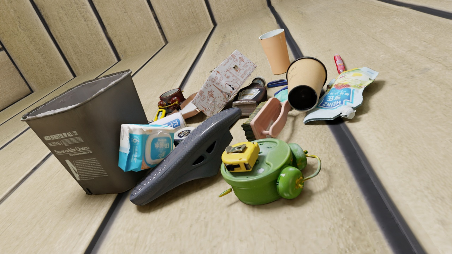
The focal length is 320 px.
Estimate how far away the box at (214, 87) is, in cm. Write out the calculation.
Edges: (240, 52), (183, 114)
Physical size across the view ≈ 24.0 cm
Size in the image = √((240 − 183)² + (114 − 52)²) = 84 px
Depth = focal length × physical size / size in the image = 320 × 24.0 / 84 = 91.4 cm
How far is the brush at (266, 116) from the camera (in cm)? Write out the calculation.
Edges: (286, 100), (250, 141)
Physical size across the view ≈ 11.3 cm
Size in the image = √((286 − 250)² + (141 − 100)²) = 55 px
Depth = focal length × physical size / size in the image = 320 × 11.3 / 55 = 65.7 cm
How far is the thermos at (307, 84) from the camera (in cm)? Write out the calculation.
Edges: (306, 56), (306, 111)
Physical size across the view ≈ 12.1 cm
Size in the image = 111 − 56 = 55 px
Depth = focal length × physical size / size in the image = 320 × 12.1 / 55 = 70.4 cm
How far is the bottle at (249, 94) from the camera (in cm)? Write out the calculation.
Edges: (232, 107), (264, 78)
Physical size across the view ≈ 11.4 cm
Size in the image = √((264 − 232)² + (107 − 78)²) = 43 px
Depth = focal length × physical size / size in the image = 320 × 11.4 / 43 = 84.8 cm
